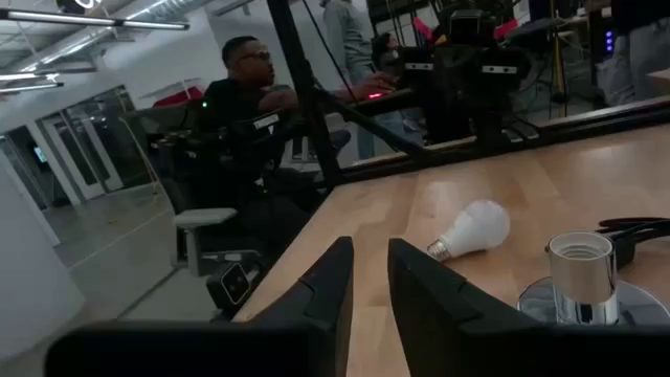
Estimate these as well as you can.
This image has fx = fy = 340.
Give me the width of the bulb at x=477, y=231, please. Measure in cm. 4.5 centimeters
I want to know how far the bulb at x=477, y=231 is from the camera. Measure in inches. 15.6 inches
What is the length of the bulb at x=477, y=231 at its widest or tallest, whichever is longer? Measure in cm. 8.6 centimeters
